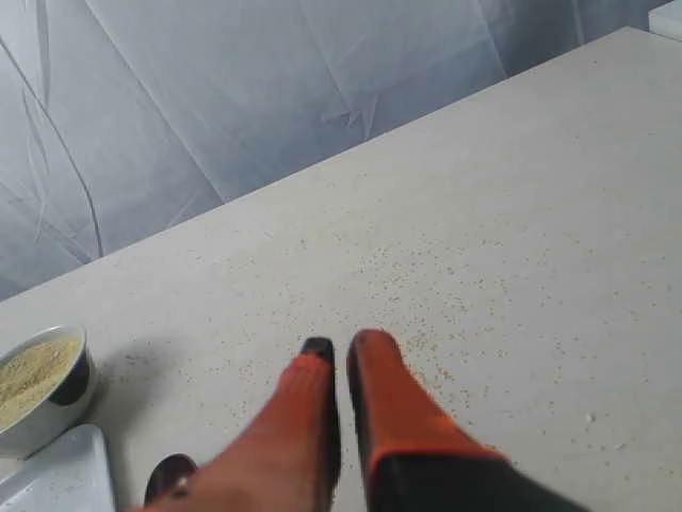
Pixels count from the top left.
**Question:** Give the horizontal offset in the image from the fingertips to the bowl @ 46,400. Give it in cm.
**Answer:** That's 22.5cm to the left.

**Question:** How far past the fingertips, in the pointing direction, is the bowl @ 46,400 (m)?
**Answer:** Roughly 0.241m.

